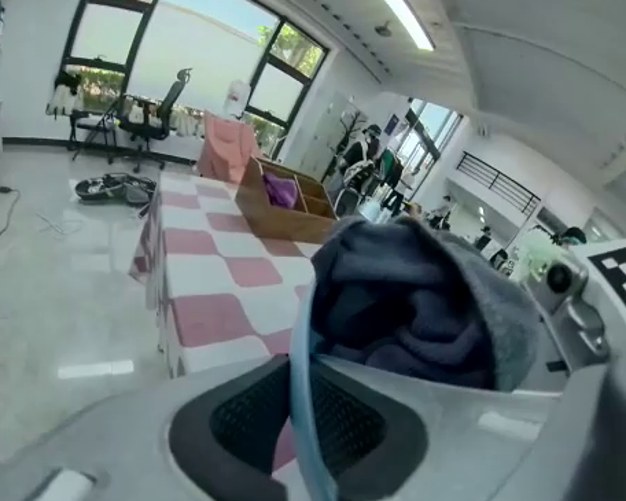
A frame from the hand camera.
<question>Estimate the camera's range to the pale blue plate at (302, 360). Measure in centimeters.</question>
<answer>9.7 cm</answer>
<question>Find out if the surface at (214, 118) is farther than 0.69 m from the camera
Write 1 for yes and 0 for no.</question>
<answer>1</answer>
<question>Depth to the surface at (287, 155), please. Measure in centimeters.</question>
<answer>327.4 cm</answer>
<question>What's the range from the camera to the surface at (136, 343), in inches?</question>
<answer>26.6 in</answer>
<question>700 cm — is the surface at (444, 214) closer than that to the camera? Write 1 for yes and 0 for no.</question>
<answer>1</answer>
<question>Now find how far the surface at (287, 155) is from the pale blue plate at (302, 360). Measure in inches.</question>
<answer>141.7 in</answer>
